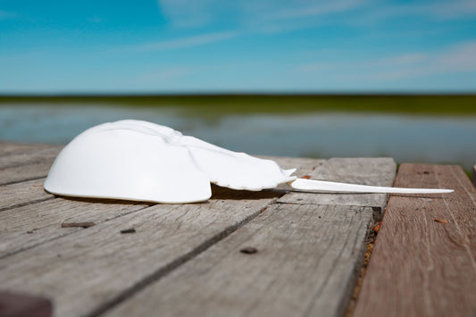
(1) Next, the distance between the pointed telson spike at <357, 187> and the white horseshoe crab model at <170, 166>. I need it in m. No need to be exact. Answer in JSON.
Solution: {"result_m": 0.22}
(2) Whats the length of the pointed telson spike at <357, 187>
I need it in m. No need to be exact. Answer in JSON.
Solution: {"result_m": 0.19}
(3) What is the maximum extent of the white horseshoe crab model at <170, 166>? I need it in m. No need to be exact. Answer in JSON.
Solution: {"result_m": 0.43}
